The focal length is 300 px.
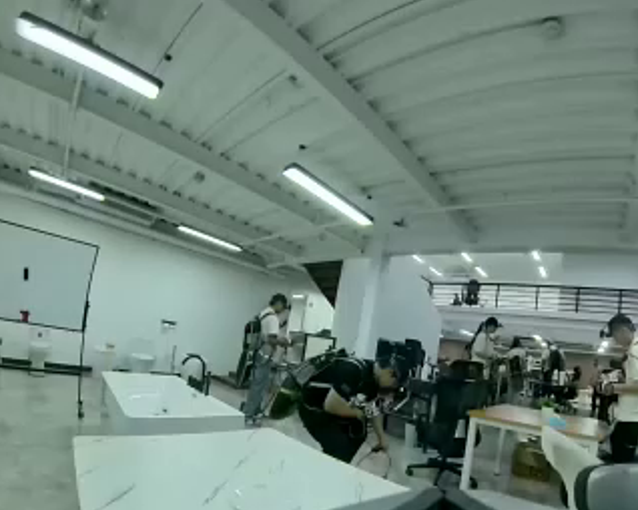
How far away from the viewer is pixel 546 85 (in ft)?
4.895

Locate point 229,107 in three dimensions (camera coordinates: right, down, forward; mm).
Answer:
(-817, -1276, 2777)

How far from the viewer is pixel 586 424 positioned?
1.343 metres

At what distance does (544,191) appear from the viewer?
2.408 metres

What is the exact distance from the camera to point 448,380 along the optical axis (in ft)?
6.861

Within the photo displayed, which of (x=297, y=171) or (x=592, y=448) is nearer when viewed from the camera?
(x=592, y=448)

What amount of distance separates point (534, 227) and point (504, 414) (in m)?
2.311

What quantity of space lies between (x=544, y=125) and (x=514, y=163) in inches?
20.77

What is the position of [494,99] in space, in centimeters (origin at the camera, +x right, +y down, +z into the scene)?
(106.5, -112.5, 179.1)

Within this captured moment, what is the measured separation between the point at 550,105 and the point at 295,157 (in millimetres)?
2384

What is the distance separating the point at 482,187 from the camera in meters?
2.761

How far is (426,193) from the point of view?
2842 millimetres

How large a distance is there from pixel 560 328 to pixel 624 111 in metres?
4.533

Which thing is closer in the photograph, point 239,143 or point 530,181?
point 530,181

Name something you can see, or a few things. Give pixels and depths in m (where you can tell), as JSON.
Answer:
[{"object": "table", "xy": [145, 496]}, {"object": "plate", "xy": [269, 500], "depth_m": 0.560}]

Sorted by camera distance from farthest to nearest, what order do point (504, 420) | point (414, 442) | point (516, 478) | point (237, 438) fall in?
point (414, 442), point (516, 478), point (504, 420), point (237, 438)

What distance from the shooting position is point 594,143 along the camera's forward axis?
5.385ft

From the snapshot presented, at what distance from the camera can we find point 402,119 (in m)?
2.334
